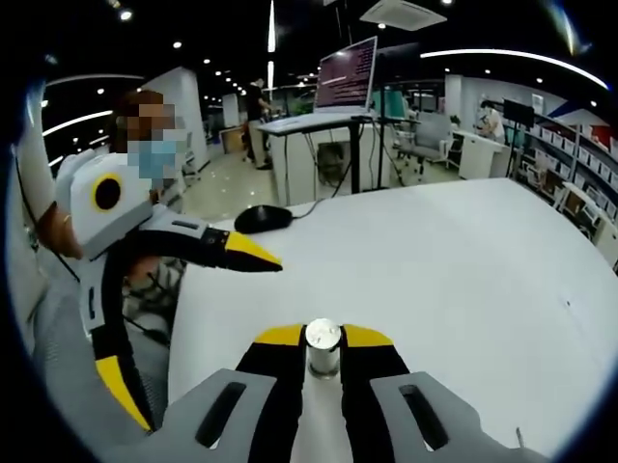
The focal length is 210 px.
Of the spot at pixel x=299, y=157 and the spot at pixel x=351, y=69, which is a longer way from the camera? spot at pixel x=299, y=157
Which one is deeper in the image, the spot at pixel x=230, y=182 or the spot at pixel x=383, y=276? spot at pixel x=230, y=182
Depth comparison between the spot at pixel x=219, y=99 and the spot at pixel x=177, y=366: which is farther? spot at pixel x=219, y=99
